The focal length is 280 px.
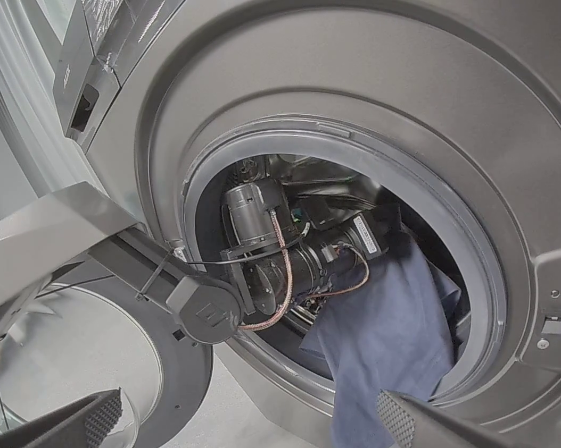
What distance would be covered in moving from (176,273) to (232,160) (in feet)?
0.343

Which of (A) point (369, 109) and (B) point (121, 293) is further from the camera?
(B) point (121, 293)

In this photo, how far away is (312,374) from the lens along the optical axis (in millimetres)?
328

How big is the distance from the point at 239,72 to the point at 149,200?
0.218 metres

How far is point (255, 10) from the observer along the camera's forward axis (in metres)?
0.131

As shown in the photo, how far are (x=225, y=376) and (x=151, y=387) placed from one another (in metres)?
0.508

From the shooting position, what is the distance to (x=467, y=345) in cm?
17.1

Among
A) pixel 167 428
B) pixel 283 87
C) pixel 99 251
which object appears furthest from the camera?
pixel 167 428

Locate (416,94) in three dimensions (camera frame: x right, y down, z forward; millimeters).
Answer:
(66, -63, 123)

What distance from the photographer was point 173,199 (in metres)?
0.296

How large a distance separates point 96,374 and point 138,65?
40.7 centimetres

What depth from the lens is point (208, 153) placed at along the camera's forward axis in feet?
0.708

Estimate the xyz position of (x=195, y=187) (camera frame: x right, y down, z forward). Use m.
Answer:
(-0.078, -0.035, 0.249)

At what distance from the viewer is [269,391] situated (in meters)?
0.447

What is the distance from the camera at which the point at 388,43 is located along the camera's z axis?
11.5 cm

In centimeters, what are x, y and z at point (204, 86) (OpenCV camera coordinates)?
(-5.3, -10.1, 18.6)

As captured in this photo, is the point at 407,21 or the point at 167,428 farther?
the point at 167,428

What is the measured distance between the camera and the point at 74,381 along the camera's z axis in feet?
0.988

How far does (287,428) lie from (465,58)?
0.700 m

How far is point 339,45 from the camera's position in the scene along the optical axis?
0.127 meters

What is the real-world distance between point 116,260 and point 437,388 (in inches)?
11.87

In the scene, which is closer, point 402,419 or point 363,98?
point 402,419

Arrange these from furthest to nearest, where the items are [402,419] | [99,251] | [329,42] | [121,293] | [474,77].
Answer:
[121,293] → [99,251] → [329,42] → [474,77] → [402,419]
